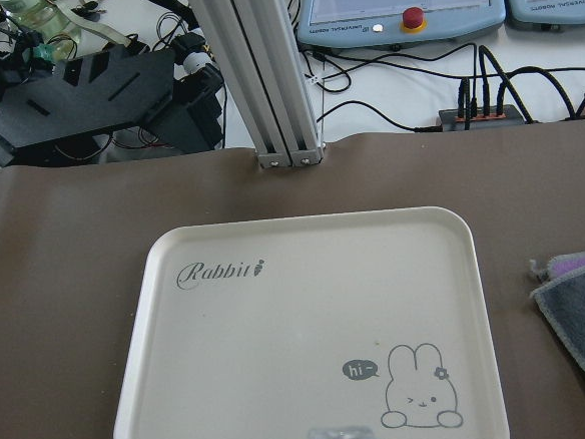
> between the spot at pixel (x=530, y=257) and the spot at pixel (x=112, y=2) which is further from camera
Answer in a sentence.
Of the spot at pixel (x=530, y=257) and the spot at pixel (x=112, y=2), the one sitting further away is the spot at pixel (x=112, y=2).
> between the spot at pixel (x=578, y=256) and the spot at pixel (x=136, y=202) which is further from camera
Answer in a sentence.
Of the spot at pixel (x=578, y=256) and the spot at pixel (x=136, y=202), the one sitting further away is the spot at pixel (x=136, y=202).
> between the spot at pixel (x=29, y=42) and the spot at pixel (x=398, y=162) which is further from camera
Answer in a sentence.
Of the spot at pixel (x=29, y=42) and the spot at pixel (x=398, y=162), the one sitting further away is the spot at pixel (x=29, y=42).
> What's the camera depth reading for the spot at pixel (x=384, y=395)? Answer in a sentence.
Relative to the camera, the spot at pixel (x=384, y=395) sits at a depth of 36.2cm.
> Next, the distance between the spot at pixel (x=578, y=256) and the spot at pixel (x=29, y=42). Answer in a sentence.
From the spot at pixel (x=578, y=256) to the spot at pixel (x=29, y=42) it is 79.5cm.
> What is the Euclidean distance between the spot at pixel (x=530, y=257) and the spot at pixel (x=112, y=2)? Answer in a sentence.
Taking depth into account, the spot at pixel (x=530, y=257) and the spot at pixel (x=112, y=2) are 91.2cm apart.
